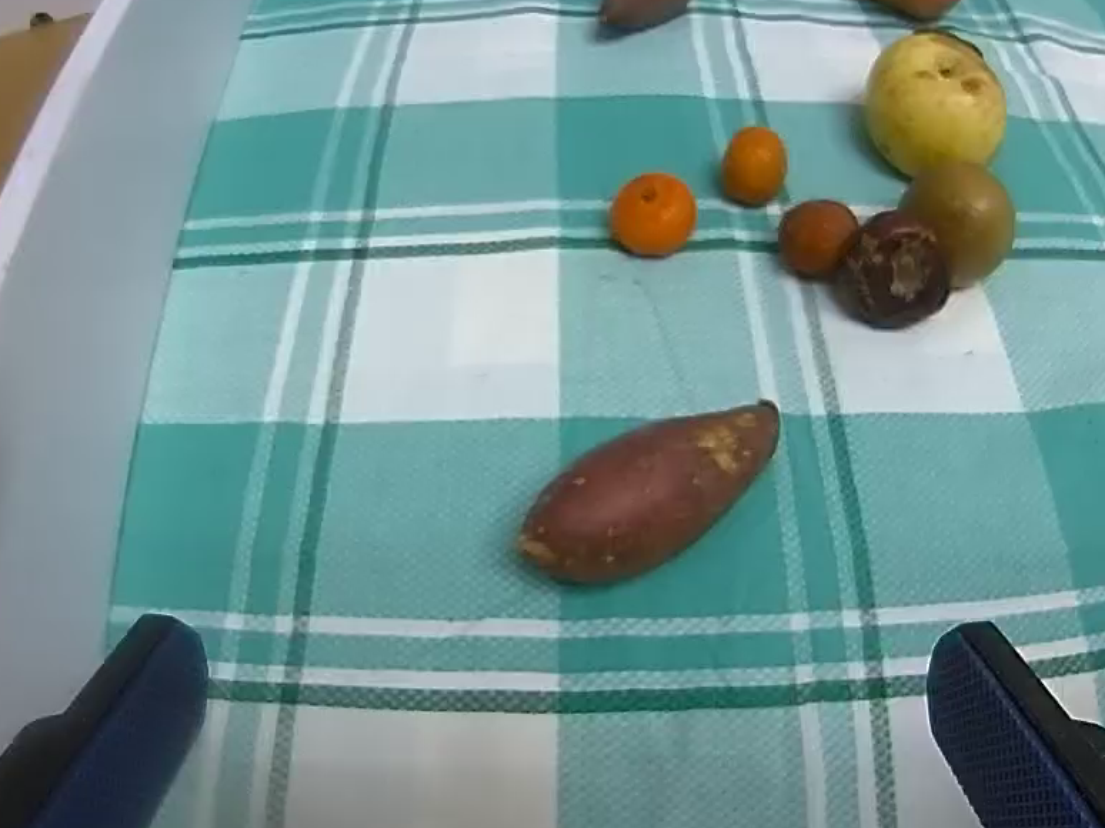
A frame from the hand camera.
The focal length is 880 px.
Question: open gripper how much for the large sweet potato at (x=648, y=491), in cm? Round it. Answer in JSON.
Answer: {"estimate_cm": 4}

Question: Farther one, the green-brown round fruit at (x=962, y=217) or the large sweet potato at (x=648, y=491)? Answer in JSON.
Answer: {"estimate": "green-brown round fruit"}

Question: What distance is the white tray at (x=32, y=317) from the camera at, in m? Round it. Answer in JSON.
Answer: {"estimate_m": 0.22}

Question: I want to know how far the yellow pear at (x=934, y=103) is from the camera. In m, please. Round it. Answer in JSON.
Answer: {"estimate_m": 0.33}

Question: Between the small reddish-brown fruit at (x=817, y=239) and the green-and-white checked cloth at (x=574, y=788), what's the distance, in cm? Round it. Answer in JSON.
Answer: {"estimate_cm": 21}

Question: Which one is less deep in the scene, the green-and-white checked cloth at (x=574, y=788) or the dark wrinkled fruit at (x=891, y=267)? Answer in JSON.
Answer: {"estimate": "green-and-white checked cloth"}

